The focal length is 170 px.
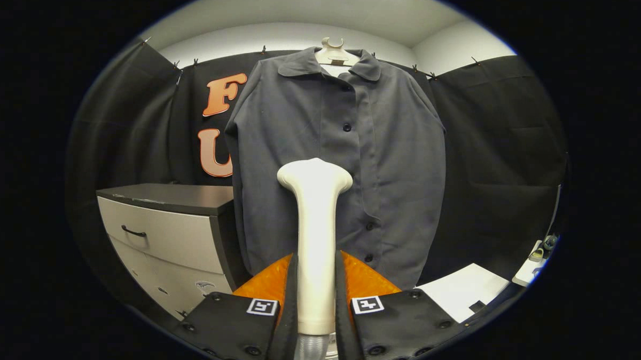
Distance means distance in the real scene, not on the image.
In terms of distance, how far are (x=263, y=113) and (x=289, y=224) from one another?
0.23 m

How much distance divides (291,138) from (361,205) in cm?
17.4

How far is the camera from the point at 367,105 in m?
0.31

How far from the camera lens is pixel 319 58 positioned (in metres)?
0.33

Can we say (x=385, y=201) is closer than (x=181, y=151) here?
Yes

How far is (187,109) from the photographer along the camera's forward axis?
780mm

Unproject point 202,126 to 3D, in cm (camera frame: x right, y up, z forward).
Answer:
(-67.6, 35.9, 79.9)

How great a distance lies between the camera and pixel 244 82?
0.84 metres

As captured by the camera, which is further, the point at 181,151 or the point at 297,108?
the point at 181,151

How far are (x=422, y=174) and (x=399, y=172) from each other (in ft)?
0.18

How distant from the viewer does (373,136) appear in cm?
30.2

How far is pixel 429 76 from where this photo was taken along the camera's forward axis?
1142 mm

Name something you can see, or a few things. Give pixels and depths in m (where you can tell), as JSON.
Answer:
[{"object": "cream plastic garment steamer", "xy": [315, 224], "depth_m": 0.144}, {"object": "dark grey buttoned shirt", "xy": [291, 144], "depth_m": 0.283}, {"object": "pale hanger", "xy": [334, 50]}, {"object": "grey drawer cabinet", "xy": [168, 230]}]

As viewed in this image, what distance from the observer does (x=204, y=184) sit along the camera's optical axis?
844 millimetres

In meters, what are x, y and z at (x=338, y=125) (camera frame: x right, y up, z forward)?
(0.033, 0.112, 0.296)

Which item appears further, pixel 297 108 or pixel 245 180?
pixel 297 108

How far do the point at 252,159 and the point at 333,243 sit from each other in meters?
0.20

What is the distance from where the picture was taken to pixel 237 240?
0.995 ft
